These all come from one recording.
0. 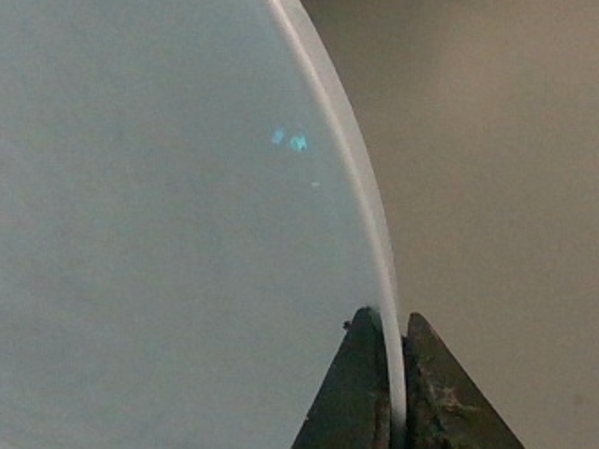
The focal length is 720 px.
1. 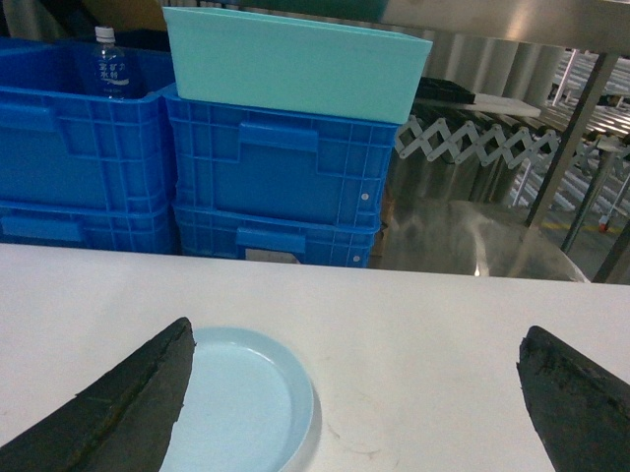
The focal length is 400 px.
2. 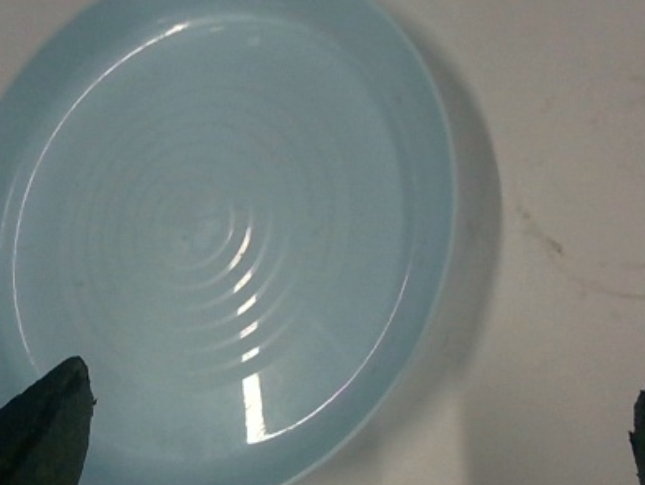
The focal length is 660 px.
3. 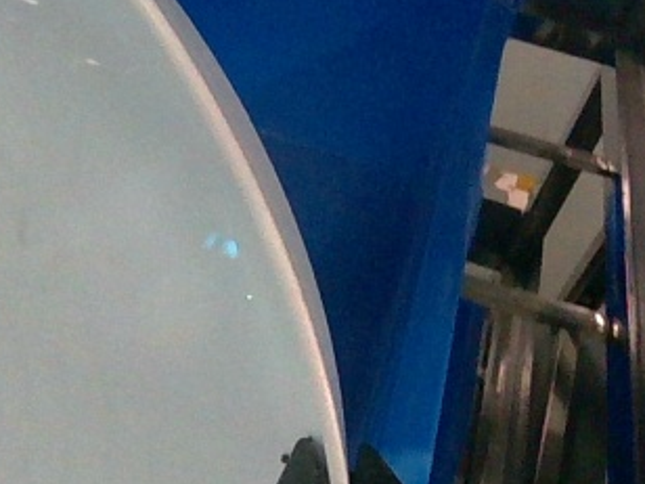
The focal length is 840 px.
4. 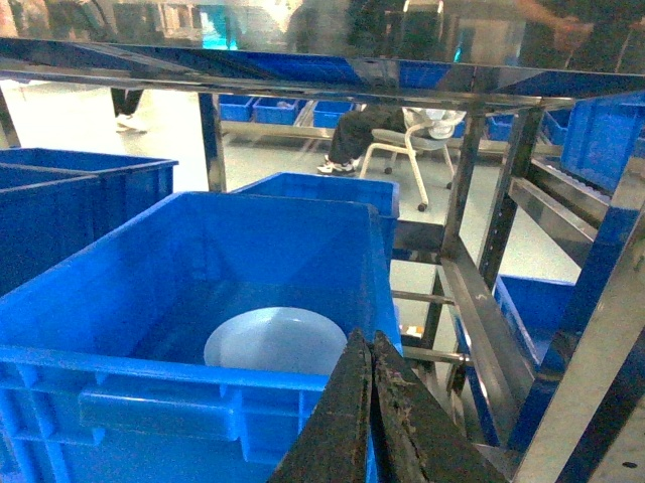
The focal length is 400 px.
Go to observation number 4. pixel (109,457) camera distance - 11.9 inches
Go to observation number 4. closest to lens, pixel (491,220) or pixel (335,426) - pixel (335,426)
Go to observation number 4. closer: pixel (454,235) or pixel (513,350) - pixel (513,350)
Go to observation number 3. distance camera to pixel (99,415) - 4.4 inches
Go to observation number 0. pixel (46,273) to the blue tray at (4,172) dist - 0.8 inches
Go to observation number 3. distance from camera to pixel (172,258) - 3.9 inches
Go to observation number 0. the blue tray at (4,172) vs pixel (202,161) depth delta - 1.1 inches
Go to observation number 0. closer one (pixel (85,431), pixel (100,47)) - pixel (100,47)
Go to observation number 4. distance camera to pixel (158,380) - 10.4 inches
